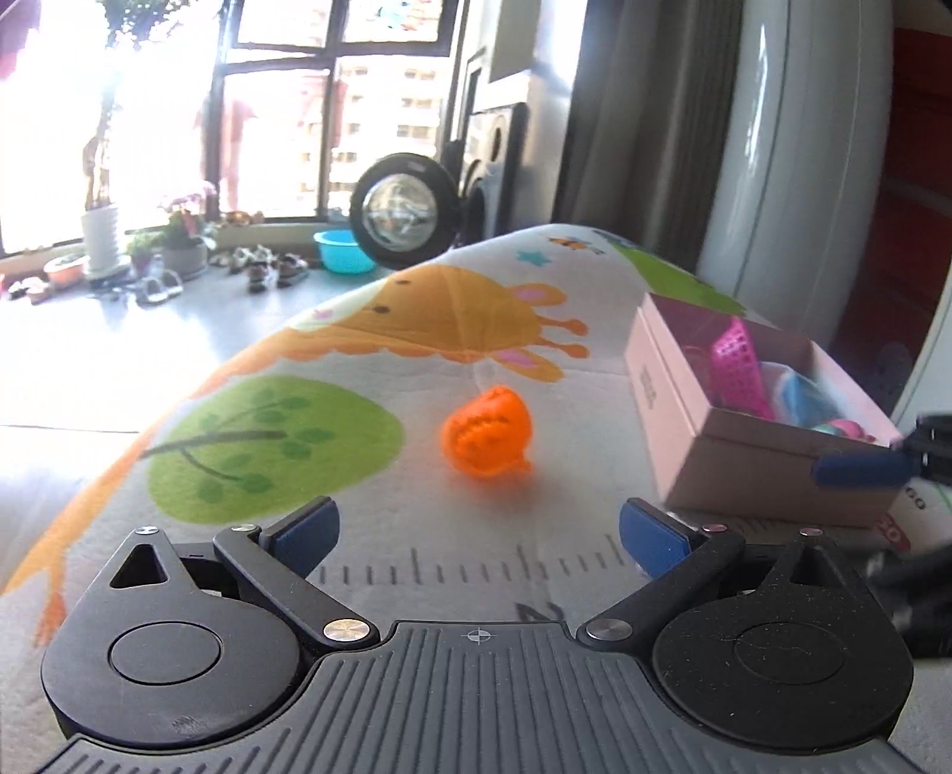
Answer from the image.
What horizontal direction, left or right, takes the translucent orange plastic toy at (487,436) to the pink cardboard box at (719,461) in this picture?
right

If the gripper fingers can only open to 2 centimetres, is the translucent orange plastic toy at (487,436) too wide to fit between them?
Yes.

